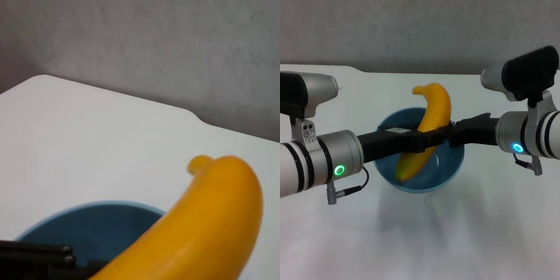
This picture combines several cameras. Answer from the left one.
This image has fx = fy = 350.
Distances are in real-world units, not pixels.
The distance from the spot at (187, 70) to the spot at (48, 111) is 29.0 cm.
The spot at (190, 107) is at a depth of 62.8 cm.
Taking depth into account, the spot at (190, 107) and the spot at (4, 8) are 49.1 cm apart.
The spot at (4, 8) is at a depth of 80.7 cm.
